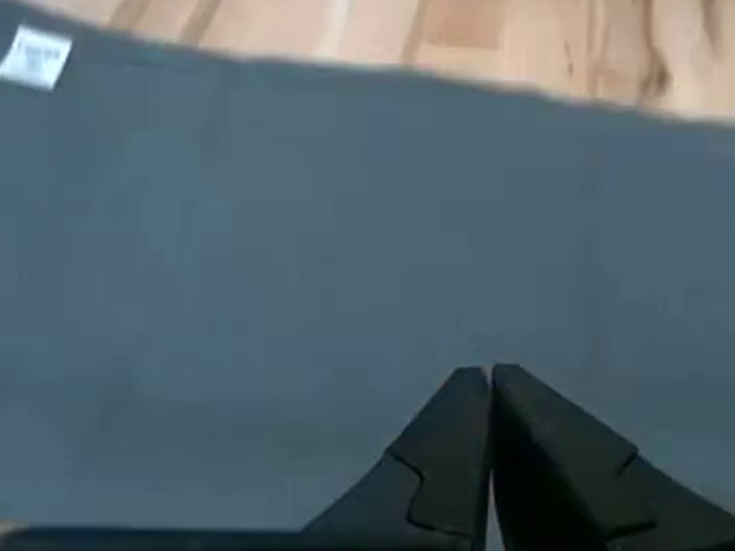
- Is a small rightward camera yaw a good way to centre the small white tag at (36, 55)?
- no
- To get rid of the part of the cloth at (132, 283) with a single half-width crop, which side should I cut away, left or right?
- left
